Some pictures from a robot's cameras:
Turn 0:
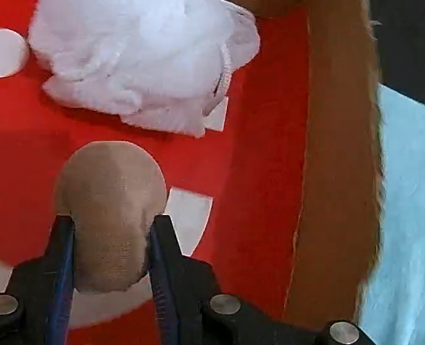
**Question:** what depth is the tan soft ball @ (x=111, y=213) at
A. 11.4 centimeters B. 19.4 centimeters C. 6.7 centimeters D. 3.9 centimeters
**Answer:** A

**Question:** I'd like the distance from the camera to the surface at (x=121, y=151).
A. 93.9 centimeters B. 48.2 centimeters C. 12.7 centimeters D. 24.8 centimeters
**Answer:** C

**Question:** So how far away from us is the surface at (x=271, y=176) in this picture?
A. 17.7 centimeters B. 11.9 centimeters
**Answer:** A

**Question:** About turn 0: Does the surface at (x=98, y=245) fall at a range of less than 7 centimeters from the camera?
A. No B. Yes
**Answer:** A

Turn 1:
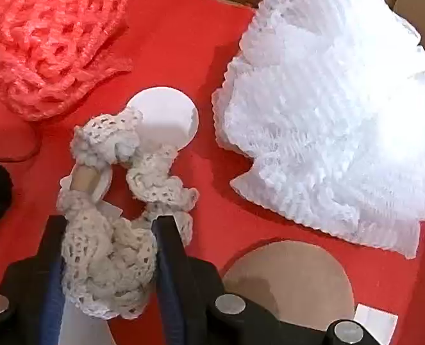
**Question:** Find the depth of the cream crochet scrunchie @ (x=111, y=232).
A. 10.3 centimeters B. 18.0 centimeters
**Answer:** A

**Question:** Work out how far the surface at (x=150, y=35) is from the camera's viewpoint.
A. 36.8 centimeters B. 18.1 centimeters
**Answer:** B

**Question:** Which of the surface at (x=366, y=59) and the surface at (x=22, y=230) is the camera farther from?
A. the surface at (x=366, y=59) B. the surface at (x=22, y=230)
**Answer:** B

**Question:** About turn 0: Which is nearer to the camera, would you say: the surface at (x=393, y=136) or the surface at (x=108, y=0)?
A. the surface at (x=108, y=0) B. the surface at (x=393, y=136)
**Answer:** A

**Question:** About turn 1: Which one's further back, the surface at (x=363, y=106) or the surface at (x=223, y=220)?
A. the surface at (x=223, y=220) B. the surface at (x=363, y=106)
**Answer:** A

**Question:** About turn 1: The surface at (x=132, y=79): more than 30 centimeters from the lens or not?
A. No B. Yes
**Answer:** A

